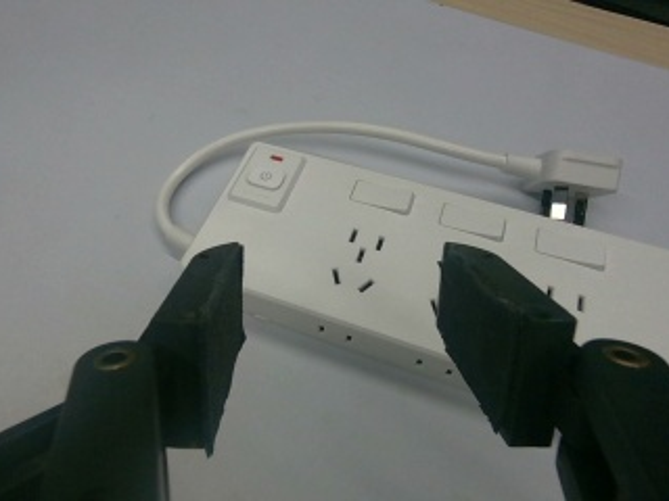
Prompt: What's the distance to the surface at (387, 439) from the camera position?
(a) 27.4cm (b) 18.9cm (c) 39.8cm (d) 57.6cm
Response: (b) 18.9cm

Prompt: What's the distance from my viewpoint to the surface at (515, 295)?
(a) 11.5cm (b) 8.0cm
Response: (b) 8.0cm

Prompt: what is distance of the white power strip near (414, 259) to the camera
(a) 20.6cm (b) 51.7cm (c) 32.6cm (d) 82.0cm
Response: (a) 20.6cm

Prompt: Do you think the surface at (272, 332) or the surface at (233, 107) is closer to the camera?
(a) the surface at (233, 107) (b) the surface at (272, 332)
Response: (b) the surface at (272, 332)

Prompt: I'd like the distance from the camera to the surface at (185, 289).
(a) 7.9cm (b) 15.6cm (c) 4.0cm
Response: (a) 7.9cm

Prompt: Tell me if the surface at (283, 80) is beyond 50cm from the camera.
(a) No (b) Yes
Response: (a) No

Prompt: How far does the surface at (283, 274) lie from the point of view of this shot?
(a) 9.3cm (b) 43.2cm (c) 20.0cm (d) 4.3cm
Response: (c) 20.0cm

